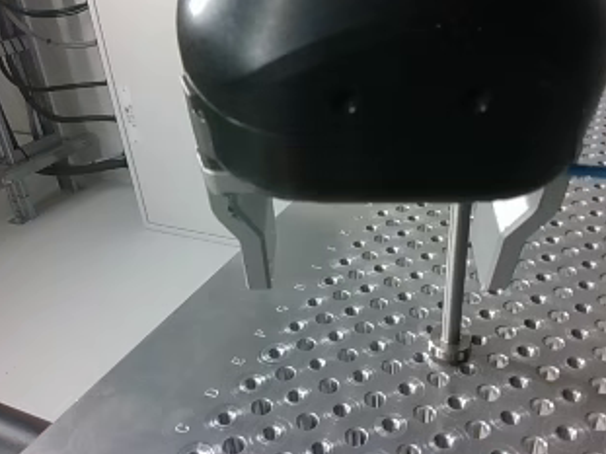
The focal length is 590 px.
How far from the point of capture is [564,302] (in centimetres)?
27.7

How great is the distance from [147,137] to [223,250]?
0.365m

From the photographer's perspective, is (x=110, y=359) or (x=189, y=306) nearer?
(x=189, y=306)

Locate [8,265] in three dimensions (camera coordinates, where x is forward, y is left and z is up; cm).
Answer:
(169.6, 81.8, -11.0)

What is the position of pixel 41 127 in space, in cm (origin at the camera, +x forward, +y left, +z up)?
(195.8, 83.4, 31.7)

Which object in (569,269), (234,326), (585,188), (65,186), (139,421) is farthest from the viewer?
(65,186)

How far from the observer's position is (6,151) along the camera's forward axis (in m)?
1.838

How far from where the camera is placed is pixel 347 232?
0.351m

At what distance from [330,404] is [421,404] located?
0.036 m

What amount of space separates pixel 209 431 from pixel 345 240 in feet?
0.493

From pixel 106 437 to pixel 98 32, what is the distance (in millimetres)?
1472

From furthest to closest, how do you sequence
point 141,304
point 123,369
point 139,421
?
point 141,304 → point 123,369 → point 139,421

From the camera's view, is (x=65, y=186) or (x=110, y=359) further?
(x=65, y=186)

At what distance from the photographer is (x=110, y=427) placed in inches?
9.08

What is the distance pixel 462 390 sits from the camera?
23.3 centimetres

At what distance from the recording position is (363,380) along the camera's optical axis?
24.3 cm

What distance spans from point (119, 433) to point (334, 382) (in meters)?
0.085

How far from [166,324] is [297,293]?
6.5 cm

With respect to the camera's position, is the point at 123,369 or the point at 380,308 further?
the point at 380,308

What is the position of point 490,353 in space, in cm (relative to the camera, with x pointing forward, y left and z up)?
(25.1, -8.1, -5.5)

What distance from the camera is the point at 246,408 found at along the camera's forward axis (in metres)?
0.234

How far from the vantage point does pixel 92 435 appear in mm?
228

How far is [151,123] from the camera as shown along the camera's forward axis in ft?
5.207
